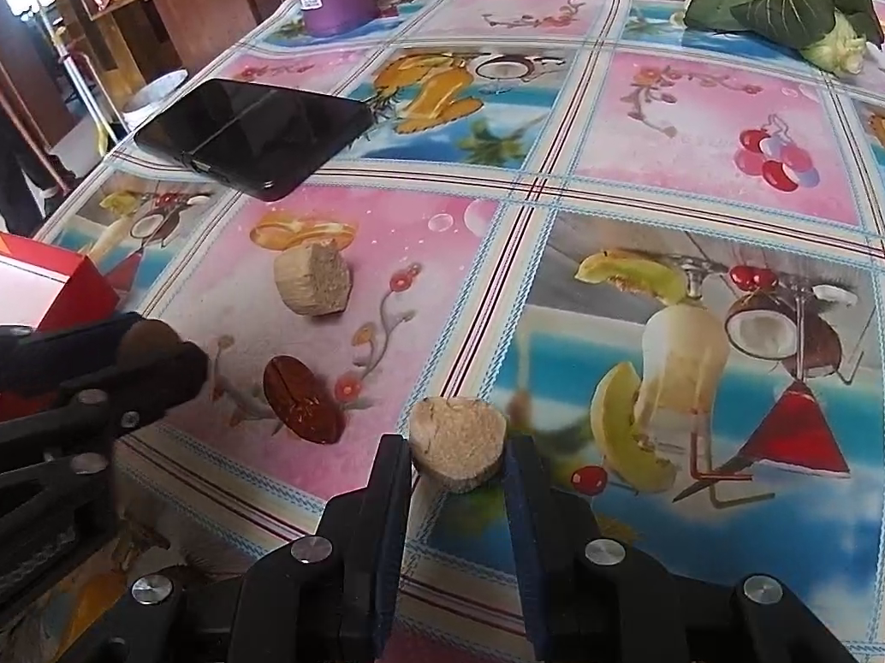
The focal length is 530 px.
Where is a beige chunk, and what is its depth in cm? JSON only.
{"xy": [457, 437], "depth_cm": 12.3}
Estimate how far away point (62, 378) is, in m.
0.129
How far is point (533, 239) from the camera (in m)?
0.185
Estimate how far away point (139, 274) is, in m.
0.225
